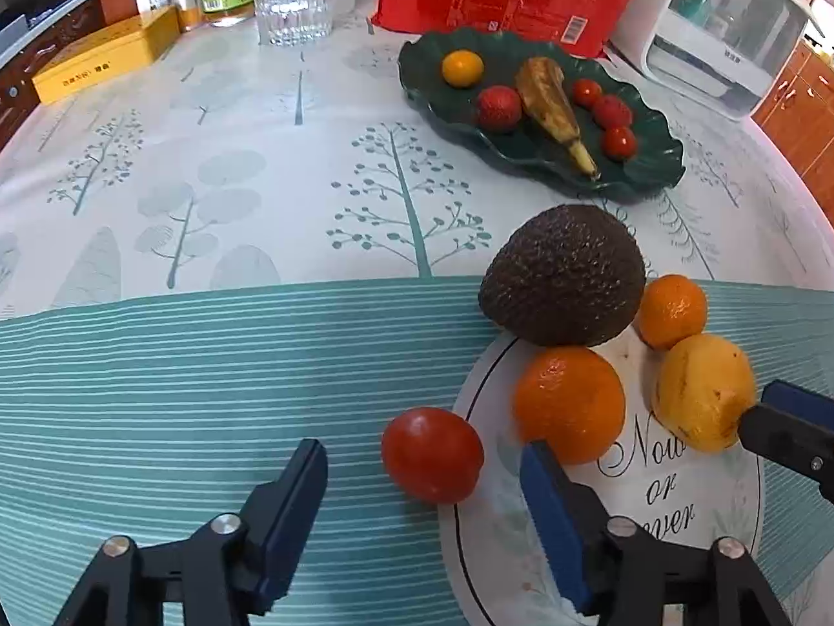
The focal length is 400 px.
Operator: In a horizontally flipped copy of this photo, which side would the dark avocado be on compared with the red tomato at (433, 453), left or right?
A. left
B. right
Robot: A
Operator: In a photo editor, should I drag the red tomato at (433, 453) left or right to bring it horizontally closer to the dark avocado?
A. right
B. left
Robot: A
